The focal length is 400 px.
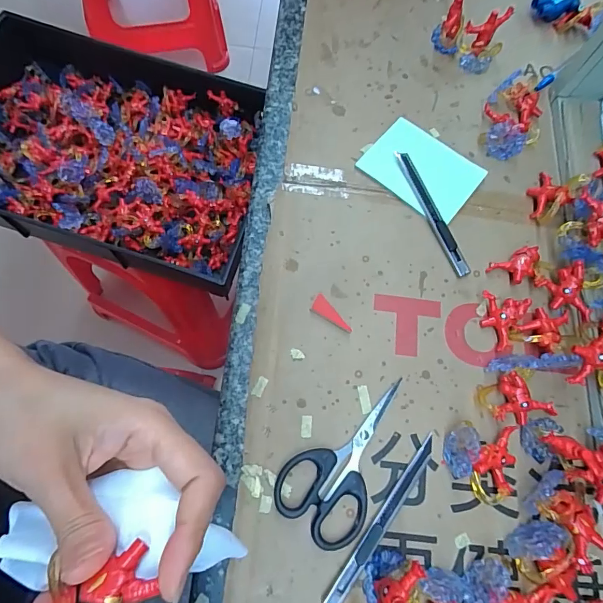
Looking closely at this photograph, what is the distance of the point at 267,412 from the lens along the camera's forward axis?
307mm

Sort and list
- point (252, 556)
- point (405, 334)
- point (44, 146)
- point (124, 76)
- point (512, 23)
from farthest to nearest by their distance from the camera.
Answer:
point (124, 76)
point (44, 146)
point (512, 23)
point (405, 334)
point (252, 556)

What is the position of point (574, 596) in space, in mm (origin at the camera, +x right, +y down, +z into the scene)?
(188, 203, 277)

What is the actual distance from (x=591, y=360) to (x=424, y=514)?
170mm

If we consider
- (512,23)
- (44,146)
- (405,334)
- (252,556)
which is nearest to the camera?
(252,556)

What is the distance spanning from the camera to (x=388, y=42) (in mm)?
430

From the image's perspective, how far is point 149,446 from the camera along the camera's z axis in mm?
177

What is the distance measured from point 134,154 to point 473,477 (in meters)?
0.573

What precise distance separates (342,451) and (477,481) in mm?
104

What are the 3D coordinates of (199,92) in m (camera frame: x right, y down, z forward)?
(-0.164, -0.334, 0.643)

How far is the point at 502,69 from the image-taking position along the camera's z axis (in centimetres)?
43.5

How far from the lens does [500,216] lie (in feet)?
1.226

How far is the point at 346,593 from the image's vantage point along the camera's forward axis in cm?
26.8

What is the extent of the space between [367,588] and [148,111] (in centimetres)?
67.9

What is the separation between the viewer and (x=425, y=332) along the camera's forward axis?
33.5 cm

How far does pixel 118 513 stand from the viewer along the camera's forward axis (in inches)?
6.87

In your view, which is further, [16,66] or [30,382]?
[16,66]

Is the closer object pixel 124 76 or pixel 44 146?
pixel 44 146

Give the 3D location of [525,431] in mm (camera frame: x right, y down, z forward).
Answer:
(172, 100, 309)

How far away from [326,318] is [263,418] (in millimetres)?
93

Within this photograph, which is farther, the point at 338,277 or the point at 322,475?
the point at 338,277

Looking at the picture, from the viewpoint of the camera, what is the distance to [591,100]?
40.9cm

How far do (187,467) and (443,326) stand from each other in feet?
0.789
